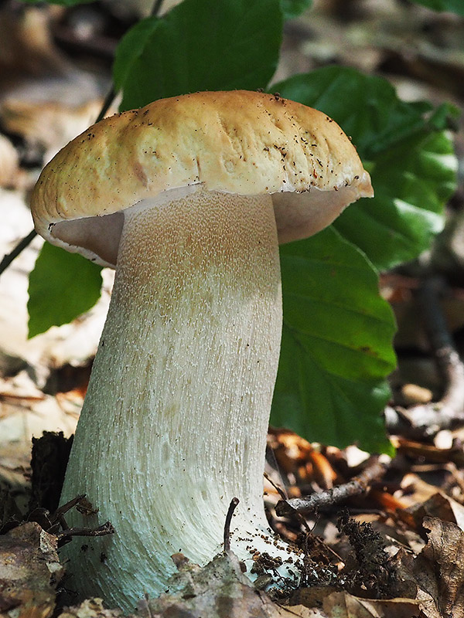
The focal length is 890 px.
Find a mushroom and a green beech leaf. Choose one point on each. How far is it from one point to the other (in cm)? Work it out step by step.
Mushroom: pixel (186, 319), depth ≈ 23.9 cm
Green beech leaf: pixel (332, 345), depth ≈ 30.5 cm
Gap across the image ≈ 4.8 cm
Depth gap = 30.5 - 23.9 = 6.6 cm
Total distance = √(gap across the image² + depth gap²) = √(4.8² + 6.6²) = 8.2 cm
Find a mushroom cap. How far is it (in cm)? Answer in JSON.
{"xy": [203, 160], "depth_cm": 21.5}
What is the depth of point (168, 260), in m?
0.243
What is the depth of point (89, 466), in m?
0.236
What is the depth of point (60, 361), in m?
0.398
